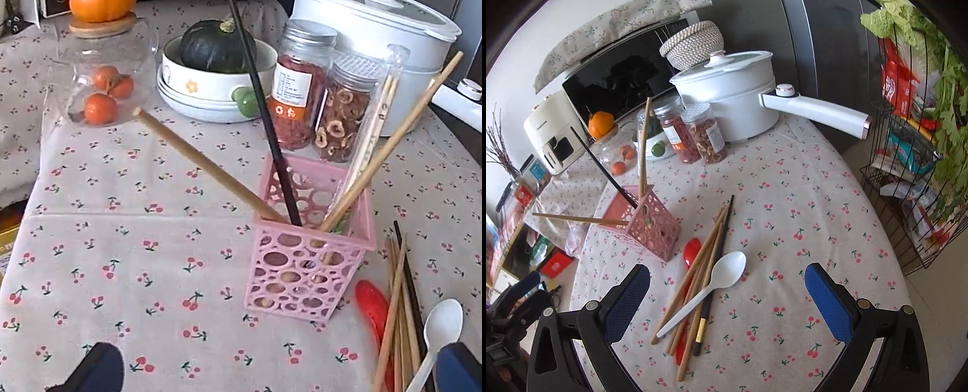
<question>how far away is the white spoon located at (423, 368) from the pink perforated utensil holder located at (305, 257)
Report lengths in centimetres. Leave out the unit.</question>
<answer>13</answer>
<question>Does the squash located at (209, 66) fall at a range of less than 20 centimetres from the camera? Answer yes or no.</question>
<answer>No.</answer>
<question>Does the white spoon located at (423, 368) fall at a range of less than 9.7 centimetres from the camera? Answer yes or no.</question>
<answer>No.</answer>
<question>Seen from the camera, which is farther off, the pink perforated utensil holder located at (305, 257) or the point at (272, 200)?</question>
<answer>point at (272, 200)</answer>
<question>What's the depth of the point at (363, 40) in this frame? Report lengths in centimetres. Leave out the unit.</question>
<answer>38</answer>
